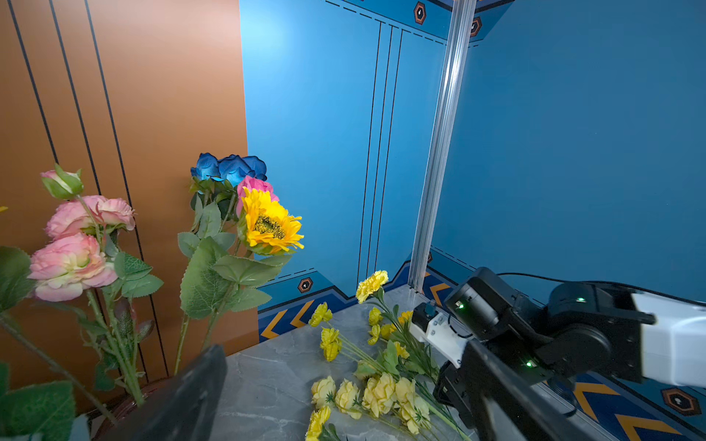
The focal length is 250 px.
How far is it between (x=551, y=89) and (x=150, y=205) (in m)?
0.86

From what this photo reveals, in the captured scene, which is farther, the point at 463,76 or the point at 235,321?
the point at 463,76

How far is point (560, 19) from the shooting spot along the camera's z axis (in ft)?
1.73

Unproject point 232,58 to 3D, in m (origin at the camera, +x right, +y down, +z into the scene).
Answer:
(-0.204, -0.266, 0.446)

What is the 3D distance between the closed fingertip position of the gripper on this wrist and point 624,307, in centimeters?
30.7

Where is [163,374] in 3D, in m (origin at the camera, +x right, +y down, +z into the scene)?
(-0.406, 0.332, 0.552)

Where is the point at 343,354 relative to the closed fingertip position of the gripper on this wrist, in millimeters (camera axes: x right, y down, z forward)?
(-6, 279, 532)

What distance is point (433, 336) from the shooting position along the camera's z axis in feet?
1.24

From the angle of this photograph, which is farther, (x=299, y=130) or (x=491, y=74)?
(x=491, y=74)

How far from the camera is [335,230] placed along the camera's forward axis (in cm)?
69.6

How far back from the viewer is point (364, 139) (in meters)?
0.66

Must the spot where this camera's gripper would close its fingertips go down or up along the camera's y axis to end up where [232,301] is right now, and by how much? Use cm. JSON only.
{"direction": "down", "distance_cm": 4.8}

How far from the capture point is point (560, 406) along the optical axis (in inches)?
21.87

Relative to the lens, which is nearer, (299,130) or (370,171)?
(299,130)

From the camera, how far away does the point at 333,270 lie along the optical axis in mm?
738

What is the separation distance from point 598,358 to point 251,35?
629 millimetres

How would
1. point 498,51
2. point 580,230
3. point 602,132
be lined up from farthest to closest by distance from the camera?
point 498,51 → point 580,230 → point 602,132

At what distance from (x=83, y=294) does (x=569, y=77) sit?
88.8 centimetres

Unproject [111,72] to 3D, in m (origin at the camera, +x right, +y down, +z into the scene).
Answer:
(-0.351, -0.202, 0.370)

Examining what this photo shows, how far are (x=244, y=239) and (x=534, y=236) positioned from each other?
68.8 cm

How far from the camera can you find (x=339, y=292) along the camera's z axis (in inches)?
30.69

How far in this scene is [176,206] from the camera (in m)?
0.47

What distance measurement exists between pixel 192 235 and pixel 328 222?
1.218 ft

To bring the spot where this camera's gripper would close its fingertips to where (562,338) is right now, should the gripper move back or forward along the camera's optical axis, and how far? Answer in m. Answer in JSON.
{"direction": "forward", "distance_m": 0.145}

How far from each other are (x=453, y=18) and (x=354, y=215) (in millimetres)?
583

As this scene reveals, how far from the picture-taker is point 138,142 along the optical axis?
0.41 metres

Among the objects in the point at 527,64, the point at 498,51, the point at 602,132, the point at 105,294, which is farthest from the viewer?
the point at 498,51
